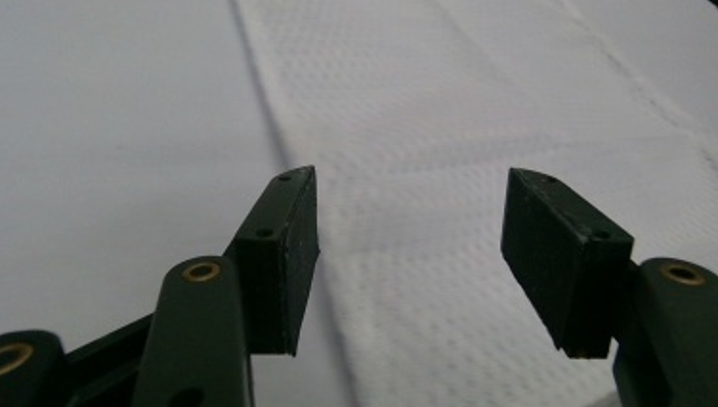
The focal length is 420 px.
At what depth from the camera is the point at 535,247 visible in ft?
0.29

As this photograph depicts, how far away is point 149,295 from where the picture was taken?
14.0 cm

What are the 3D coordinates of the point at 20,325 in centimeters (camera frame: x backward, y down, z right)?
(-12.7, 3.7, -10.1)

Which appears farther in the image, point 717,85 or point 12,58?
point 717,85

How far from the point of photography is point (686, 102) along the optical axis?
0.31 meters

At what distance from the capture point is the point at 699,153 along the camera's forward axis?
27.4 cm

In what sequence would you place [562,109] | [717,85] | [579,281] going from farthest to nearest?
[717,85]
[562,109]
[579,281]

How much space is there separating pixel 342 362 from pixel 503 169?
13.0 cm

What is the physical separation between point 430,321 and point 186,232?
3.85 inches

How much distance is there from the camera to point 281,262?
0.07 meters

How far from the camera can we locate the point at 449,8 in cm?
29.3

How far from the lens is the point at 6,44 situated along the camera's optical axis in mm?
182

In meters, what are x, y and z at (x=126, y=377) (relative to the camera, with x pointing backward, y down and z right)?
(-0.065, 0.027, -0.035)

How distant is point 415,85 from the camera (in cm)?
23.5

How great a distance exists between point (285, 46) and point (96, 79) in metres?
0.09

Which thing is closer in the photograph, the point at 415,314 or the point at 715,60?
the point at 415,314

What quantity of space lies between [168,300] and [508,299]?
0.477 ft

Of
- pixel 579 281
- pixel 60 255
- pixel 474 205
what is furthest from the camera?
pixel 474 205

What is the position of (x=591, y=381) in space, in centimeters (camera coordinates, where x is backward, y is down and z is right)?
(-16.1, 7.0, 9.2)

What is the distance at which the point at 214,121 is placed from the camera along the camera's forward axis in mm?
186

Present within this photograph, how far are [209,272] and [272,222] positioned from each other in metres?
0.01

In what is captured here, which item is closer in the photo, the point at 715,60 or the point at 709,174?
the point at 709,174

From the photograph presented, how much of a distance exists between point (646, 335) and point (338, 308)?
106 millimetres
